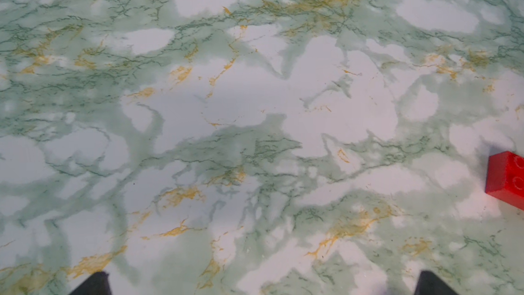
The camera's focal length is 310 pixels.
### Camera view: the long red studded plastic brick at (520, 182) left or right of the gripper? Answer in a sentence.
I'd say right.

### The long red studded plastic brick at (520, 182): still ahead of the fingertips after they advance 6.8 centimeters in the direction they face?
Yes

